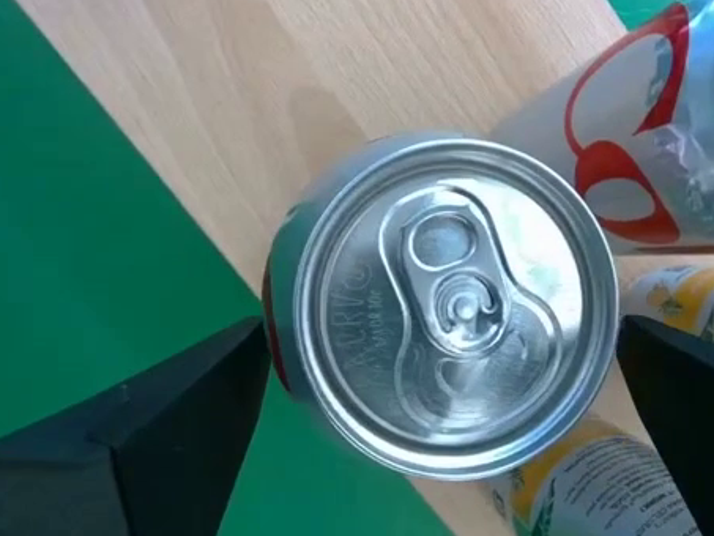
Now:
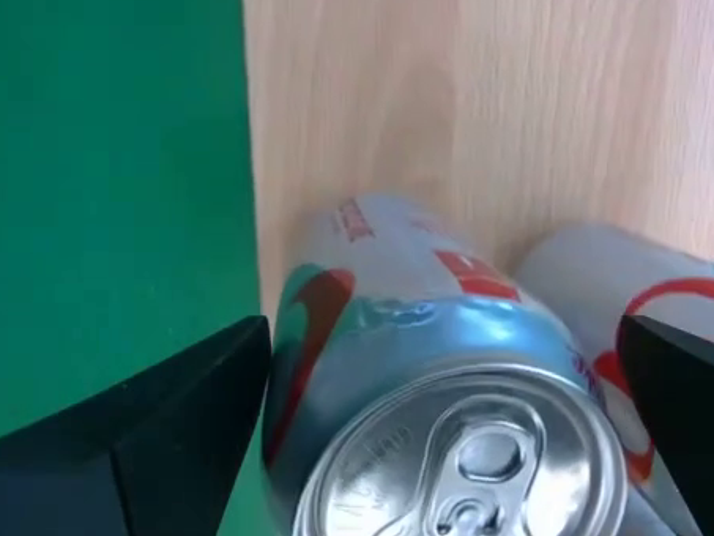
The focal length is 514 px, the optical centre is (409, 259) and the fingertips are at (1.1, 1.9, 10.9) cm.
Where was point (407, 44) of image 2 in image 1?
[274, 86]
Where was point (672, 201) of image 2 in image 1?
[567, 48]
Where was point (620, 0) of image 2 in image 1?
out of view
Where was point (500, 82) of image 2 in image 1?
[364, 65]
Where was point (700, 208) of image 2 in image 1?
[593, 34]
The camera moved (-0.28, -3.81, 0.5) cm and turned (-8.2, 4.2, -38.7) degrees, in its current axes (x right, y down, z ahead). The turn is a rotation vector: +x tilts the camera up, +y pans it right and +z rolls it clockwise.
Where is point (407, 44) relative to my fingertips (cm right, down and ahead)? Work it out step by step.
Match in image 1: (274, 86)
Lens distortion: small
With the camera's turn undone = (274, 86) rotated by (8.2, -4.2, 38.7) degrees = (401, -63)
Parallax in y = -63 − 44 = -107 px
Pixels from centre = -63 − 259 = -322 px
Depth = (focal length × move down − pixels from centre × move ahead) ÷ parallax = (514 × (-3.81) − (-322) × 0.5) ÷ (-107) = (-1958.34 − (-161)) ÷ (-107) = -1797.34 ÷ (-107) = 16.8 cm
Right of the camera = (x − centre x) × depth ÷ focal length = (407 − 409) × 16.8 ÷ 514 = -0.1 cm
Down from the camera = (y − centre y) × depth ÷ focal length = (44 − 259) × 16.8 ÷ 514 = -7.0 cm
From the fingertips = (right, down, depth) − fingertips = (-0.1, -7.0, 16.8) − (1.1, 1.9, 10.9) = (-1.2, -8.9, 5.9) cm
Between the fingers? no
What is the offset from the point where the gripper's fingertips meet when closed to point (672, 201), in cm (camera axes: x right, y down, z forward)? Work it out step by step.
Match in image 1: (567, 48)
Lens distortion: small
With the camera's turn undone = (567, 48) rotated by (8.2, -4.2, 38.7) degrees = (659, 111)
Parallax in y = 111 − 201 = -90 px
Pixels from centre = 111 − 259 = -148 px
Depth = (focal length × move down − pixels from centre × move ahead) ÷ parallax = (514 × (-3.81) − (-148) × 0.5) ÷ (-90) = (-1958.34 − (-74)) ÷ (-90) = -1884.34 ÷ (-90) = 20.9 cm
Right of the camera = (x − centre x) × depth ÷ focal length = (672 − 409) × 20.9 ÷ 514 = 10.7 cm
Down from the camera = (y − centre y) × depth ÷ focal length = (201 − 259) × 20.9 ÷ 514 = -2.4 cm
From the fingertips = (right, down, depth) − fingertips = (10.7, -2.4, 20.9) − (1.1, 1.9, 10.9) = (9.6, -4.3, 10.0) cm
Between the fingers? no
